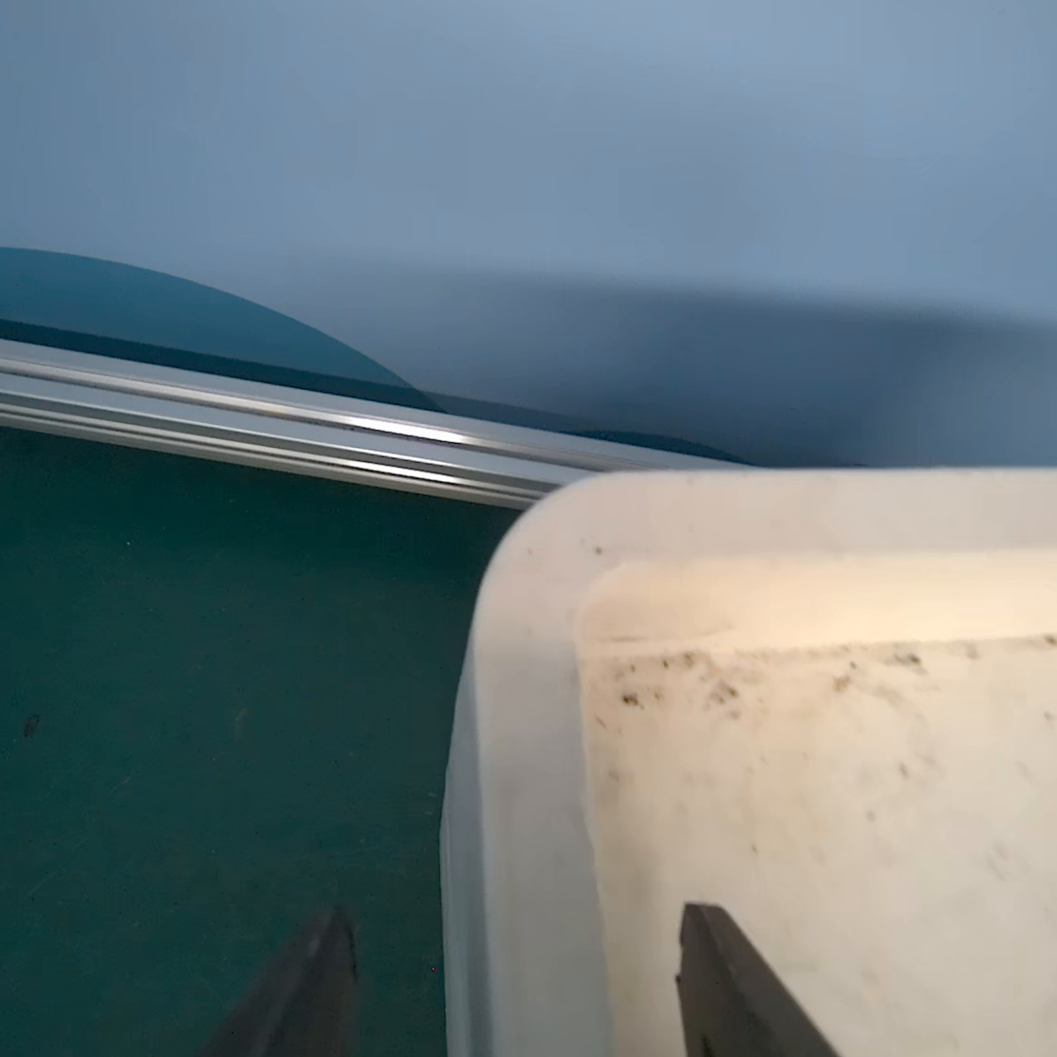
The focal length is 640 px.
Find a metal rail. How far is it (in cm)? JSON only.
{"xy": [111, 414], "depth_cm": 31.8}
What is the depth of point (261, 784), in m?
0.326
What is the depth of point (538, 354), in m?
0.327
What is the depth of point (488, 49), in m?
0.213
